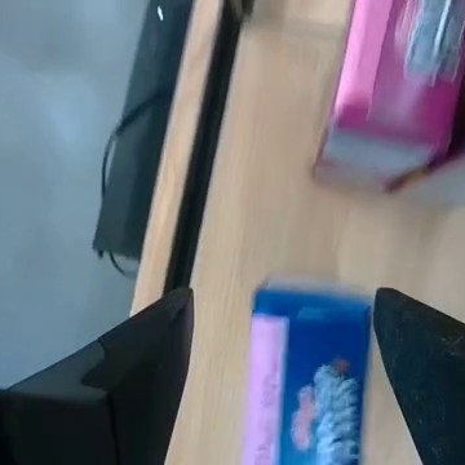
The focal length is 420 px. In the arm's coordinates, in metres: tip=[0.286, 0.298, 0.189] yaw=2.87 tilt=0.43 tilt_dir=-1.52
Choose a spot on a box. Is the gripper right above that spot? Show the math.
Box: pixel (310, 320)
Where the gripper would land: (295, 299)
Offset right in the picture ≈ 0.005 m
Offset up in the picture ≈ -0.006 m
Picture right, in the arm's axes = (cos(yaw), sin(yaw)) = (cos(2.87), sin(2.87)) = (-0.963, 0.268)
Picture up, in the arm's axes = (-sin(yaw), cos(yaw)) = (-0.268, -0.963)
Move = offset right · picture right + offset up · picture up = 0.005 · (-0.963, 0.268) + (-0.006) · (-0.268, -0.963) = (-0.003, 0.007) m
New position = tip + move = (0.286, 0.298) + (-0.003, 0.007) = (0.283, 0.305) m
Distance to move = √((-0.003)² + 0.007²) = 0.008 m
Lined up (within 0.02 m)? 0.008 < 0.02, so yes
